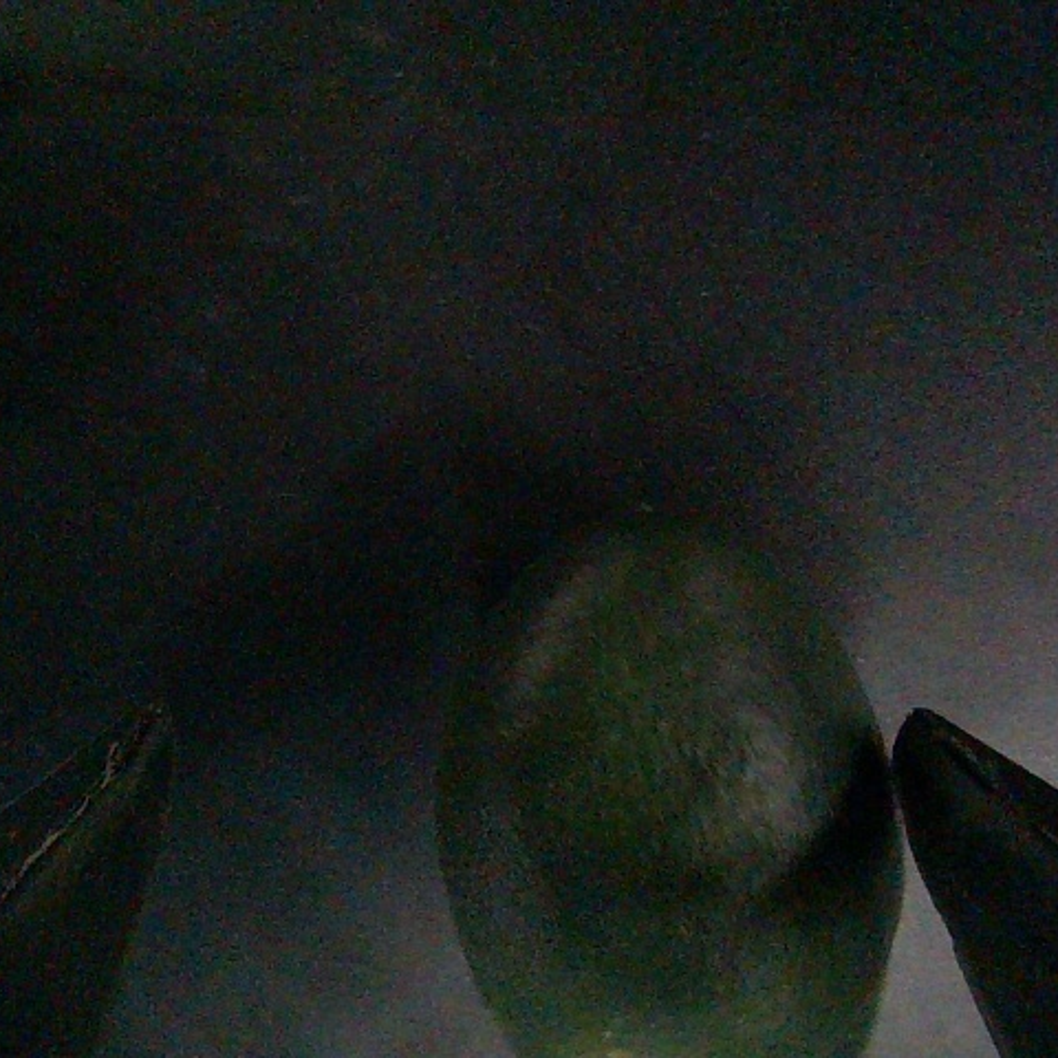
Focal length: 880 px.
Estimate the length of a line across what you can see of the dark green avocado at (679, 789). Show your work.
Real size ~ 5.1 cm
Opposite edges: (437, 789), (889, 789)
Size in the image = 889 - 437 = 452 px
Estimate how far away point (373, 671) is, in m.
0.162
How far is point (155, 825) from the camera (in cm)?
9.6
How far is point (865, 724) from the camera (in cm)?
9.9
